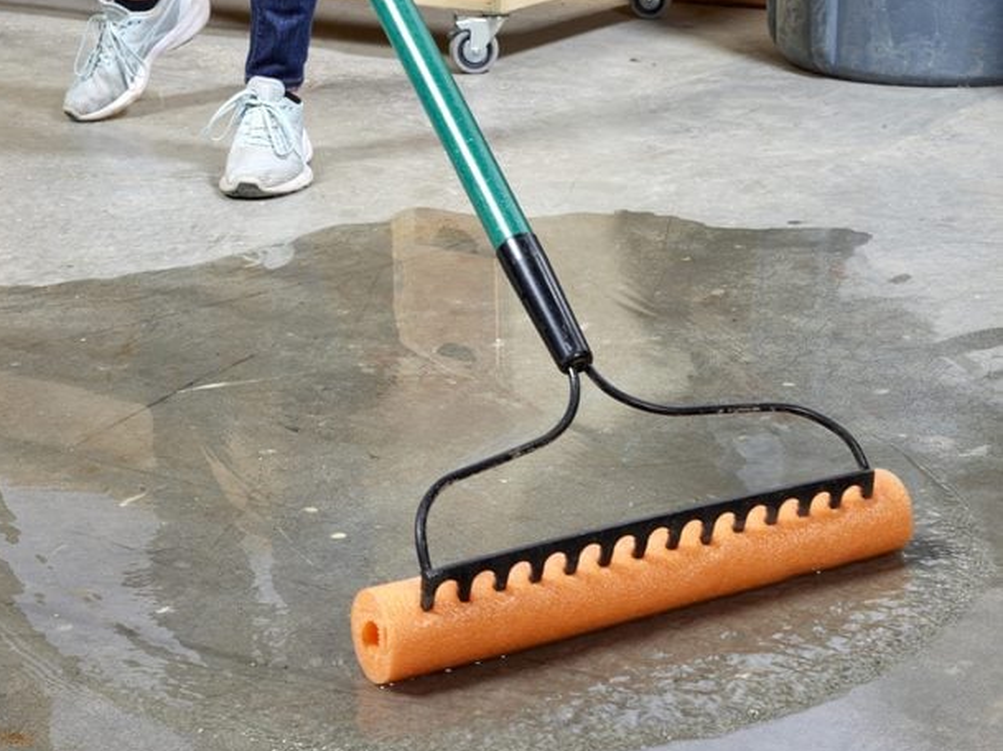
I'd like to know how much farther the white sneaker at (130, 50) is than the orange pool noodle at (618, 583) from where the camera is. 4.3 feet.
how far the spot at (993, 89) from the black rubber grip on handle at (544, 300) 4.6 feet.
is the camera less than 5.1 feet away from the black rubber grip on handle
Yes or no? No.
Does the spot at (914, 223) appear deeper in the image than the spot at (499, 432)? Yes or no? Yes.
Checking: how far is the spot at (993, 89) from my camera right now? 11.7 feet.
